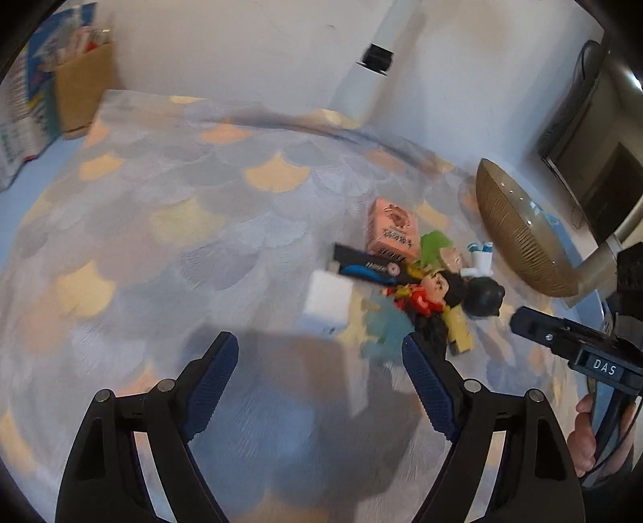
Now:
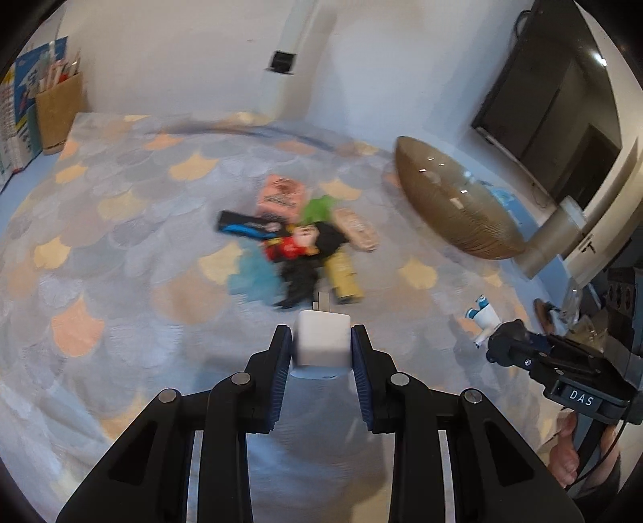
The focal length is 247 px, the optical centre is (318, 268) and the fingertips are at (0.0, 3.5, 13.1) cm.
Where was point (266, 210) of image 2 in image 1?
[384, 247]
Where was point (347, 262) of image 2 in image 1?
[462, 311]
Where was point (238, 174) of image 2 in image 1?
[338, 191]
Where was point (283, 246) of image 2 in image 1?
[416, 300]
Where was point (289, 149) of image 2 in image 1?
[380, 162]
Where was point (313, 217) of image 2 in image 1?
[431, 259]
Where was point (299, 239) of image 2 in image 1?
[434, 293]
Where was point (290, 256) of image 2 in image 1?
[426, 313]
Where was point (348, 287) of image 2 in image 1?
[465, 340]
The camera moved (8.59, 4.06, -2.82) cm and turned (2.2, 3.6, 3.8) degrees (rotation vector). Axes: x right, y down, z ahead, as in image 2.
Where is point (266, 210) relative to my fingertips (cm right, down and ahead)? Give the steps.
In image 1: (384, 247)
Lens distortion: small
With the camera's turn undone = (384, 247) rotated by (-2.2, -3.6, -3.8) degrees = (366, 253)
Shift in x = 366 − 266 = 100 px
Pixels from centre = 366 − 318 = 48 px
Depth = (focal length × move right − pixels from centre × move ahead) / shift = (247 × 8.59 − 48 × (-2.82)) / 100 = (2121.73 − (-135.36)) / 100 = 2257.09 / 100 = 22.6 cm
Right of the camera ≈ -4.9 cm
Down from the camera ≈ -5.5 cm
Offset = (right, down, depth) − fingertips = (-4.9, -5.5, 22.6) − (0.0, 3.5, 13.1) = (-4.9, -9.0, 9.5) cm
Between the fingers? no
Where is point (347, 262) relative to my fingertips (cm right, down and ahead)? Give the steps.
In image 1: (462, 311)
Lens distortion: too large to triangulate
Depth ≈ 21.5 cm
Right of the camera = (x − centre x) × depth / focal length = (347 − 318) × 21.5 / 247 = 2.5 cm
Down from the camera = (y − centre y) × depth / focal length = (262 − 268) × 21.5 / 247 = -0.5 cm
Offset = (right, down, depth) − fingertips = (2.5, -0.5, 21.5) − (0.0, 3.5, 13.1) = (2.5, -4.0, 8.4) cm
Between the fingers? no
